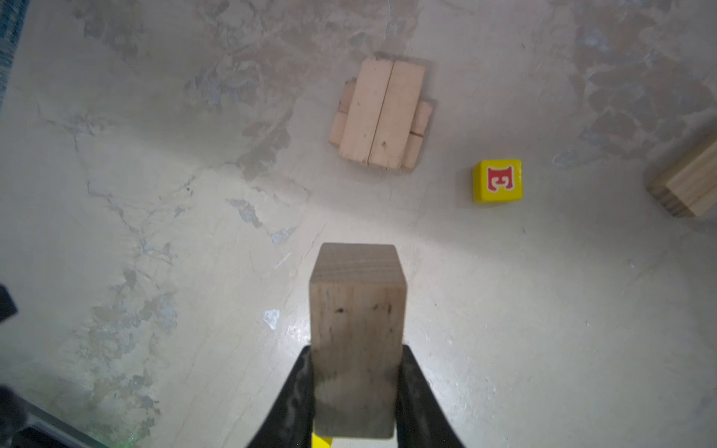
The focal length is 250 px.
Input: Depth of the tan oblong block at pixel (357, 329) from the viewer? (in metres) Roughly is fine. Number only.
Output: 0.08
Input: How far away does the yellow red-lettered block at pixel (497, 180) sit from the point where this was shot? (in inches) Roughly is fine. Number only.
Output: 7
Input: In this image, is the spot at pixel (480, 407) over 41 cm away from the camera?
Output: No
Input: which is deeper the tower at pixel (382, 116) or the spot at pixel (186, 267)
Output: spot at pixel (186, 267)
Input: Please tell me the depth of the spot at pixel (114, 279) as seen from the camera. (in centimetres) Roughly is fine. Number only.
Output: 26
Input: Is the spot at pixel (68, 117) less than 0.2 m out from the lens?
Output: No
